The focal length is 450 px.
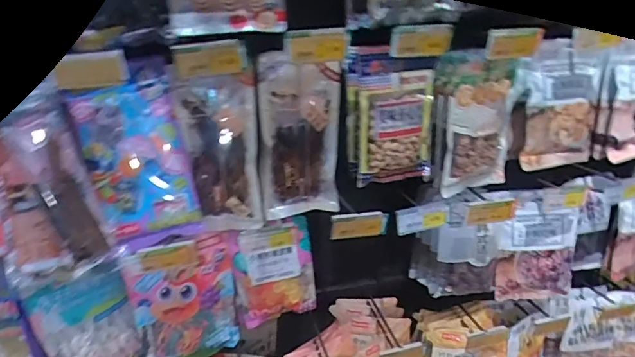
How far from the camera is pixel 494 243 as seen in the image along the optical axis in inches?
34.39

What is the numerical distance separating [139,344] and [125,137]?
1.255 feet

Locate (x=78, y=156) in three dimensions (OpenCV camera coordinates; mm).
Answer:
(-342, -32, 637)

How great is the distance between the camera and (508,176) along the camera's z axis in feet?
2.747

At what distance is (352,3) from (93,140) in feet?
1.723

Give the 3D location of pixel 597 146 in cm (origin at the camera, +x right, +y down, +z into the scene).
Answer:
(54.1, -6.2, 86.3)

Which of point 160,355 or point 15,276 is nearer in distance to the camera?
point 15,276

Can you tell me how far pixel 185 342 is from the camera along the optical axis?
0.801 metres

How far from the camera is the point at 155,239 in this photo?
0.694m

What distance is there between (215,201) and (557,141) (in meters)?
0.619

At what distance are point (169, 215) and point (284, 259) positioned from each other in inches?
8.78

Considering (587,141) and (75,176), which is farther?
(587,141)

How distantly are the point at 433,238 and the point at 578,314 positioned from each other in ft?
1.315

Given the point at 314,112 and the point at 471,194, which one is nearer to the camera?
the point at 314,112

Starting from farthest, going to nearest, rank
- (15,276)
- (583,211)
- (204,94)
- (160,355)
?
(583,211) > (160,355) > (204,94) > (15,276)

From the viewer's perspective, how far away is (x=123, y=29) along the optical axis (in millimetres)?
654

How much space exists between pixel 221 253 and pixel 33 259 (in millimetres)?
280

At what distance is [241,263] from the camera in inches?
31.70

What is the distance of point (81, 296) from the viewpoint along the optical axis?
28.21 inches

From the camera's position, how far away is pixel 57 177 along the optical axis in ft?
2.018

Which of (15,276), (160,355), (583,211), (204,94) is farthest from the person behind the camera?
(583,211)

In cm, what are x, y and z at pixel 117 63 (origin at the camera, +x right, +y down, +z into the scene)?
(-25.0, -14.3, 55.8)

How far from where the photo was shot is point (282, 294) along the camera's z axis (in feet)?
2.749
